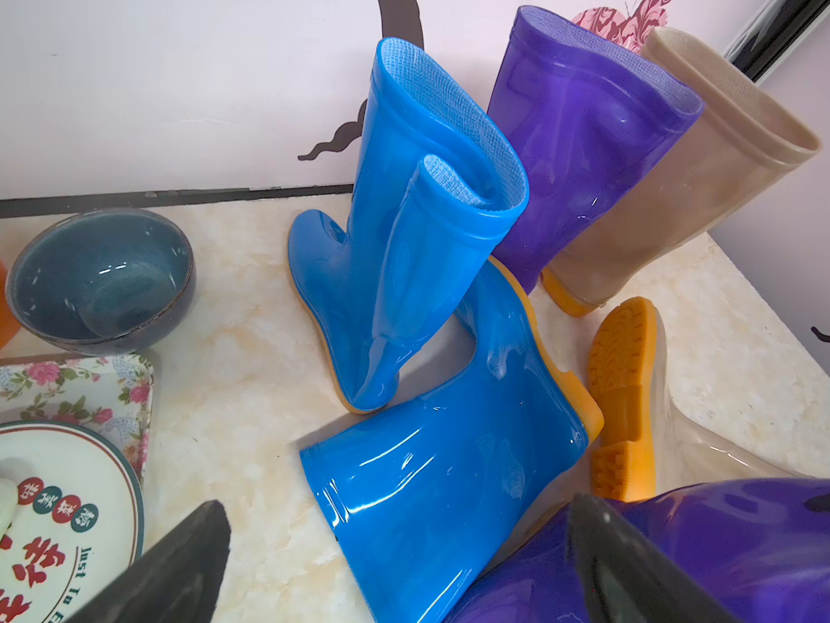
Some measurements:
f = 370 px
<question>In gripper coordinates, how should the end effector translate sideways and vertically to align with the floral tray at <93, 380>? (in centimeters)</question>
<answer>27.7 cm left, 11.5 cm down</answer>
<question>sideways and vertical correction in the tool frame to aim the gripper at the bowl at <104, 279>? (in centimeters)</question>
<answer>28.9 cm left, 4.8 cm down</answer>
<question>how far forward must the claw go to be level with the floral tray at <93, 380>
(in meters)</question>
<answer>0.213 m</answer>
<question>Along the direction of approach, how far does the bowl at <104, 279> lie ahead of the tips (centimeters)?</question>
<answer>27.9 cm</answer>
